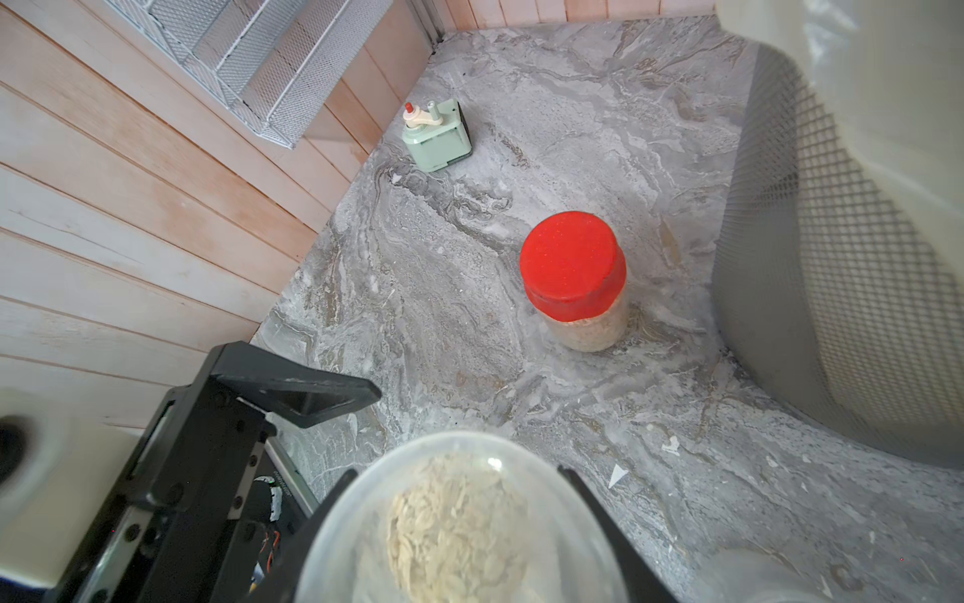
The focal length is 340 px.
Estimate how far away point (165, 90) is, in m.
0.452
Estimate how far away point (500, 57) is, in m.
0.548
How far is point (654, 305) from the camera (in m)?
0.314
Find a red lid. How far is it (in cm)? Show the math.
Pixel: (570, 262)
Edge pixels: (562, 213), (583, 318)
Span in pixels = √((583 − 562)² + (318 − 213)²) = 107 px
Physical span ≈ 7.0 cm
Distance = focal length × physical span ÷ span in pixels = 340 × 7.0 ÷ 107 = 22.2 cm
